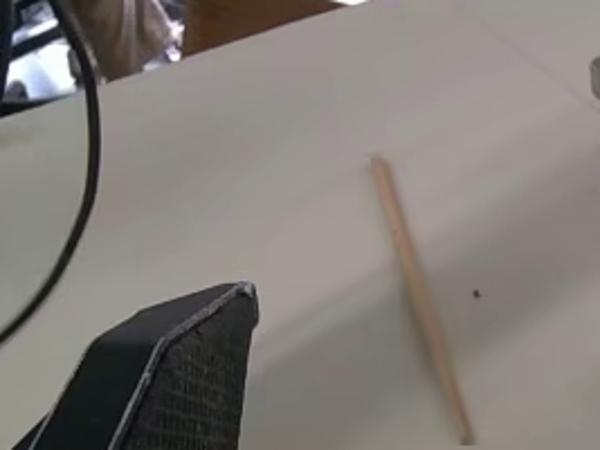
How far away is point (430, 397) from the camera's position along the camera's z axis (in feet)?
1.244

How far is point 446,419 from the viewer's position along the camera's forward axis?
0.366 metres

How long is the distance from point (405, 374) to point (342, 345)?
3.9cm

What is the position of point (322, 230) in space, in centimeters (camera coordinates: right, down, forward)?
(1.4, 0.3, 50.2)

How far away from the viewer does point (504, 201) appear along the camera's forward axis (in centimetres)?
48.1

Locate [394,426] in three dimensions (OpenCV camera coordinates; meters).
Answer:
(0.040, 0.085, 0.371)

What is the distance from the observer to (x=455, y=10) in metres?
0.706

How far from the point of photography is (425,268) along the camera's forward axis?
1.483ft

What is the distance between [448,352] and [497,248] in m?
0.077

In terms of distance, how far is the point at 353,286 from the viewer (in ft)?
1.491

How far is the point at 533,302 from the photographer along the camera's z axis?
0.409 m

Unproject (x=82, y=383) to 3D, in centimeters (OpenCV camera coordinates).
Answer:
(-1.7, 1.3, 7.3)

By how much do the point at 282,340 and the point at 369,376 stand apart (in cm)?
5.5

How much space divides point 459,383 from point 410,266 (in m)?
0.087

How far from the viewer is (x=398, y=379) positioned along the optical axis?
1.287 ft

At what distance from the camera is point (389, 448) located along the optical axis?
1.186ft

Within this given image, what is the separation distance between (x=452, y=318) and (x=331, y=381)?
0.213ft
